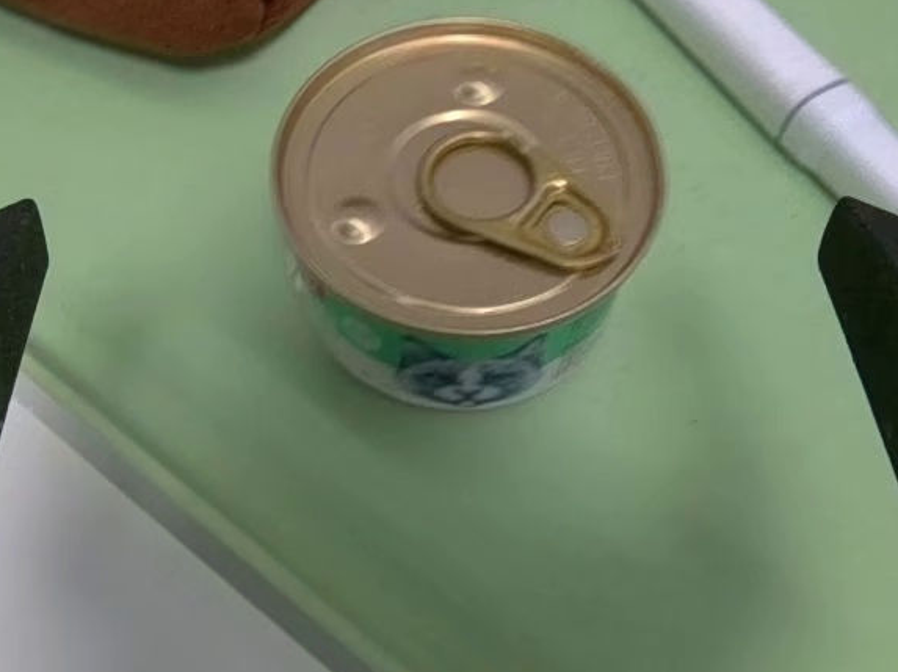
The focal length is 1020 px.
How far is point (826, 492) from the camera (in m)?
0.178
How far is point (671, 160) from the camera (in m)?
0.217
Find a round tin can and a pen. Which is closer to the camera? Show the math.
Round tin can: pixel (469, 180), depth ≈ 17.5 cm
Pen: pixel (776, 75), depth ≈ 20.9 cm
Compare the depths: 17.5 < 20.9
Closer to the camera: round tin can
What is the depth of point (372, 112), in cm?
18.1
